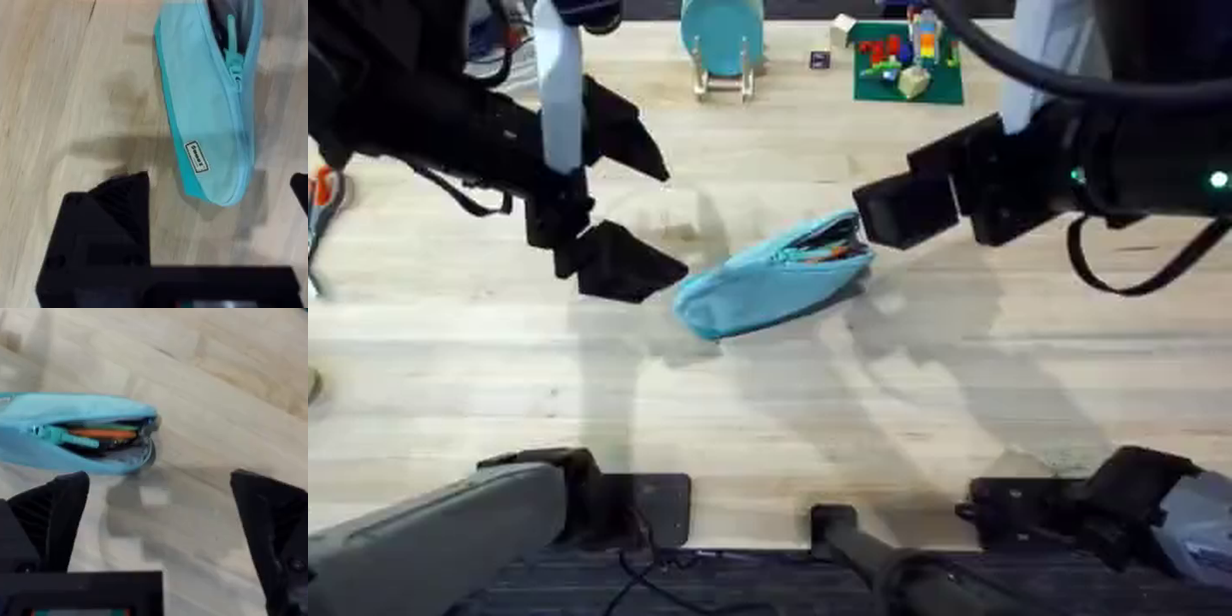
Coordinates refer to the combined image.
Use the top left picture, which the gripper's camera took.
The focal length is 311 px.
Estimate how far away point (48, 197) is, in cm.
36.0
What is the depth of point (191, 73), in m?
0.29
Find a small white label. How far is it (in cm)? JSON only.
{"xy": [196, 157], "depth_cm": 31.8}
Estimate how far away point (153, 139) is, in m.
0.36
